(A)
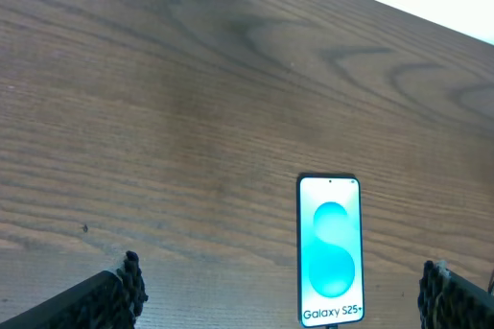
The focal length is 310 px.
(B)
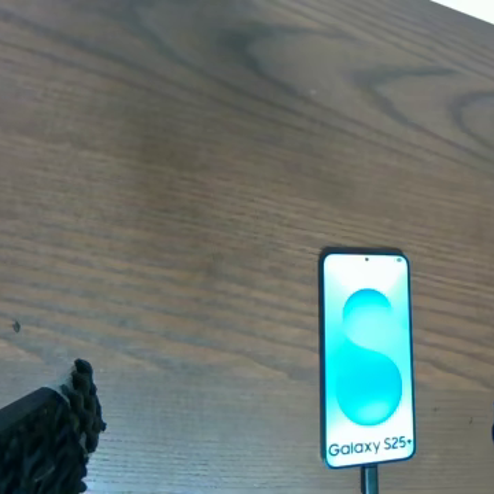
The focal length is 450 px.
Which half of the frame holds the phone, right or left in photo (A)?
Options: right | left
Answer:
right
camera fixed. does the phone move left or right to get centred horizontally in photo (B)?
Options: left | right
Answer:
left
